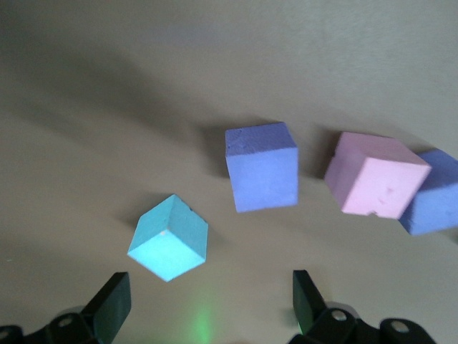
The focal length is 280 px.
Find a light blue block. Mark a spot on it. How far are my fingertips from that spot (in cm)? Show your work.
Where the fingertips would meet: pixel (212, 274), depth ≈ 16.4 cm
Light blue block: pixel (169, 241), depth ≈ 28.7 cm
Ahead = object depth - fingertip depth = 28.7 - 16.4 = 12.3 cm
Right of the fingertips ≈ -5.3 cm
Down from the fingertips ≈ 1.2 cm
Total distance = sqrt(ahead^2 + right^2 + down^2) = sqrt(12.3^2 + (-5.3)^2 + 1.2^2) = 13.4 cm
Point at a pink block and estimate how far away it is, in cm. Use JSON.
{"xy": [374, 175], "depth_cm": 24.7}
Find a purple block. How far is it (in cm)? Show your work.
Location: (431, 211)
Edge pixels: (428, 152), (428, 232)
Span in pixels = 232 - 152 = 80 px
True span ≈ 8.5 cm
Depth = focal length * true span / span in pixels = 280 * 8.5 / 80 = 29.8 cm
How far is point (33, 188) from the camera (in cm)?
31.8
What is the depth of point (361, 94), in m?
0.268
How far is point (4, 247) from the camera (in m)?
0.367
